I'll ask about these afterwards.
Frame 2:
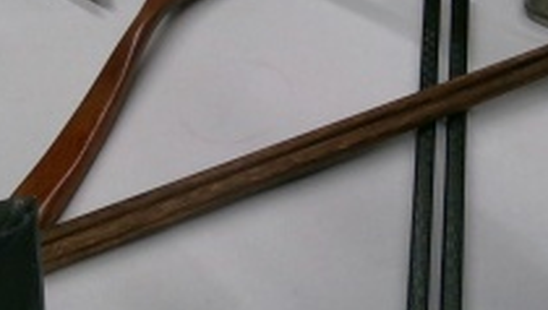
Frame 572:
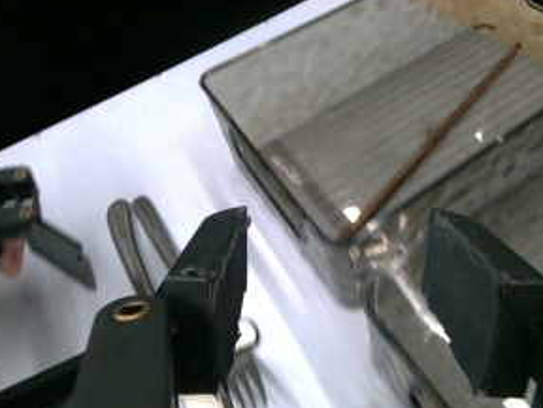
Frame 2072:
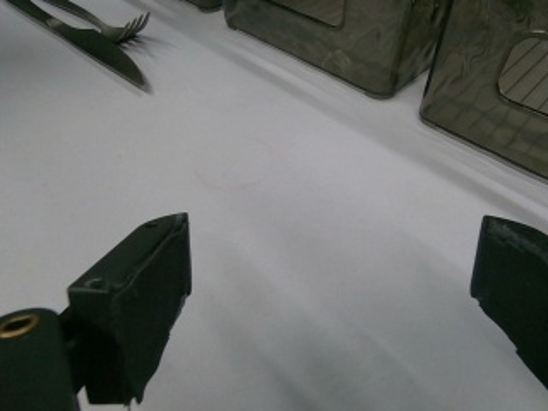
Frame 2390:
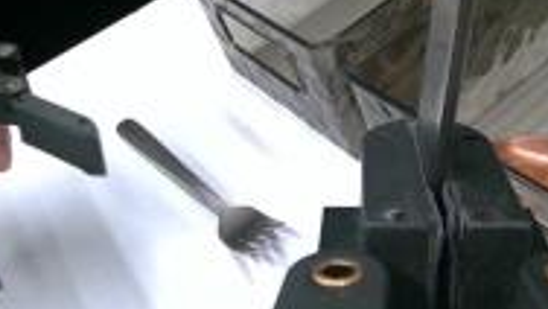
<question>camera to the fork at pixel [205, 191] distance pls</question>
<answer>Depth: 0.349 m.</answer>
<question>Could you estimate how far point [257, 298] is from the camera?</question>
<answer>Looks like 0.287 m.</answer>
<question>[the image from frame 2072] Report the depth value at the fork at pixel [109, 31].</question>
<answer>Depth: 0.277 m.</answer>
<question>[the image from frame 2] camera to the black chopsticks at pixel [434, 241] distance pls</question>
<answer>It's about 0.147 m away.</answer>
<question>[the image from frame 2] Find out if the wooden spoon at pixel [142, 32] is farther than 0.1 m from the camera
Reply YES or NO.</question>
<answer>YES</answer>
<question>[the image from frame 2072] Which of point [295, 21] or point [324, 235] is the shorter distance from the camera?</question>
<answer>Point [324, 235].</answer>
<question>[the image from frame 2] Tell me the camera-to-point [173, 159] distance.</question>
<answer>About 0.176 m.</answer>
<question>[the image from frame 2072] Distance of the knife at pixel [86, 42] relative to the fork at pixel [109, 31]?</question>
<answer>Looks like 0.020 m.</answer>
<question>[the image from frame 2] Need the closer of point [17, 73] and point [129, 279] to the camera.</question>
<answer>That would be point [129, 279].</answer>
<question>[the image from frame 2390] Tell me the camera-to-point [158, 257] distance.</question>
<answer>I'd estimate 0.330 m.</answer>
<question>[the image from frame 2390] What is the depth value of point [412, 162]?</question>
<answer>0.091 m or so.</answer>
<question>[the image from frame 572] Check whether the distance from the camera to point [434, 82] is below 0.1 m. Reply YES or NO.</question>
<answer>NO</answer>
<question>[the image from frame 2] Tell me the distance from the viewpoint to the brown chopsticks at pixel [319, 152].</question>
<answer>I'd estimate 0.162 m.</answer>
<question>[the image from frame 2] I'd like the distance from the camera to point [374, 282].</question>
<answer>Its depth is about 0.140 m.</answer>
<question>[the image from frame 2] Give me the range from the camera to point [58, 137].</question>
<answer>That's 0.182 m.</answer>
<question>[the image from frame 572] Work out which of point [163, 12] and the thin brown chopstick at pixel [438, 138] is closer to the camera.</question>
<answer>The thin brown chopstick at pixel [438, 138] is closest.</answer>
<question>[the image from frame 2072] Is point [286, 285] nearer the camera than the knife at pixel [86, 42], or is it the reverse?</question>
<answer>Closer: point [286, 285]</answer>
